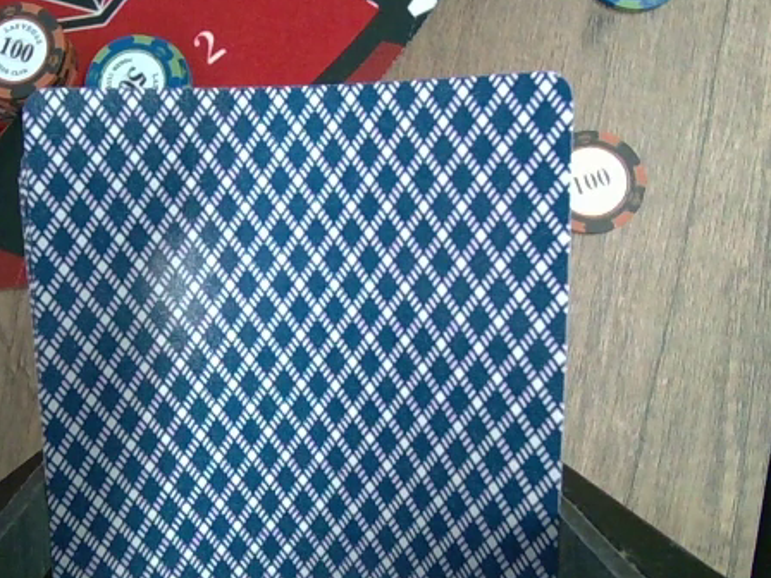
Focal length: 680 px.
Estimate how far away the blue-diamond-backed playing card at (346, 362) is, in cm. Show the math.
Real span ≈ 5.8 cm
Edges: (39, 370), (565, 358)
Span in pixels = sqrt((565 - 39)^2 + (370 - 358)^2) = 526 px
Distance = focal length * real span / span in pixels = 680 * 5.8 / 526 = 7.5 cm
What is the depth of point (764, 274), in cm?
24.9
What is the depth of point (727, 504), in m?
0.243
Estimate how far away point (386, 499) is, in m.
0.075
